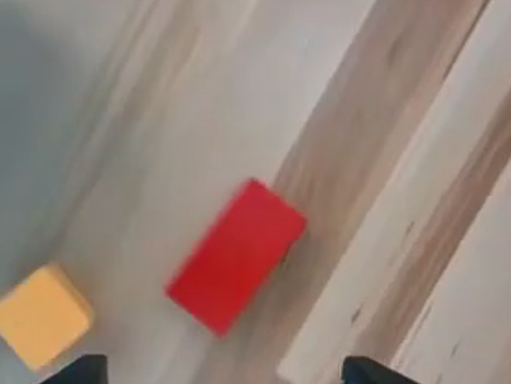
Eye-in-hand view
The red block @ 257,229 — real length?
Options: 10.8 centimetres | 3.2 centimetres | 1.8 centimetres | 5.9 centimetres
5.9 centimetres
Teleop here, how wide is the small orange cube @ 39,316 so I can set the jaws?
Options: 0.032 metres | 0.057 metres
0.032 metres
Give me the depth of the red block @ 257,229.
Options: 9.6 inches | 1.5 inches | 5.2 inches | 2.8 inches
9.6 inches
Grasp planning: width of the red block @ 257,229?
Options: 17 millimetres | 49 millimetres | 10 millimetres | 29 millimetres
29 millimetres
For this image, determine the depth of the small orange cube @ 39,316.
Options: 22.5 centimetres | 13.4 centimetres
22.5 centimetres
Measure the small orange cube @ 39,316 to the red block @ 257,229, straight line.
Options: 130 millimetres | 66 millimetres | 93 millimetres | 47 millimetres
93 millimetres
